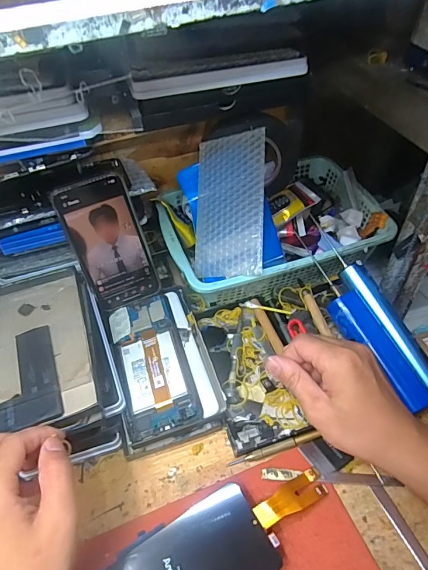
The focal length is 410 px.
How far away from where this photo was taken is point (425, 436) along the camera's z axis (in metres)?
0.316

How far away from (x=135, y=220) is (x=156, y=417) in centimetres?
20.8

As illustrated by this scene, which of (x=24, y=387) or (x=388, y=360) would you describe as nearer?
(x=24, y=387)

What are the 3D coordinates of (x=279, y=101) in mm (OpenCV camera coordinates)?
(83, -235, 520)

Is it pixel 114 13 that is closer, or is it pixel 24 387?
pixel 114 13

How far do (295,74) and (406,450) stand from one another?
0.360 m

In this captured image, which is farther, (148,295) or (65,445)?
(148,295)

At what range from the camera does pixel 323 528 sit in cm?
34.7

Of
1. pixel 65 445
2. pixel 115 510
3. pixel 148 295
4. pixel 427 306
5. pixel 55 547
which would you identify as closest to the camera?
pixel 55 547

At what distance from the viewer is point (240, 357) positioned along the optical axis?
0.455 m

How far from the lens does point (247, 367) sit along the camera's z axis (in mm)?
453

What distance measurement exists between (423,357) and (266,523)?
8.86 inches

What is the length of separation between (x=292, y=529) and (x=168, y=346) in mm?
207

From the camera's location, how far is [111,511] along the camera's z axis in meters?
0.369

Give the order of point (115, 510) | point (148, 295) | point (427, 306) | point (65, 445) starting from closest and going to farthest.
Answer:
point (65, 445), point (115, 510), point (148, 295), point (427, 306)

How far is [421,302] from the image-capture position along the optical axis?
0.596m

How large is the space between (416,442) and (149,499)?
0.773ft

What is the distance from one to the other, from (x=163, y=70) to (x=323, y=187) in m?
0.311

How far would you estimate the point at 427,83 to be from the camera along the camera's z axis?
38.5cm

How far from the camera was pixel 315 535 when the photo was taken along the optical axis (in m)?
0.344

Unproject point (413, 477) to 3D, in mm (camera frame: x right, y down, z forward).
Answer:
(148, 143, 302)

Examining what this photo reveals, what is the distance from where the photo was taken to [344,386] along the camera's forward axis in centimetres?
32.4

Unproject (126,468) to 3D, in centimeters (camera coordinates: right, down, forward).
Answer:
(-8.5, 17.8, 39.4)
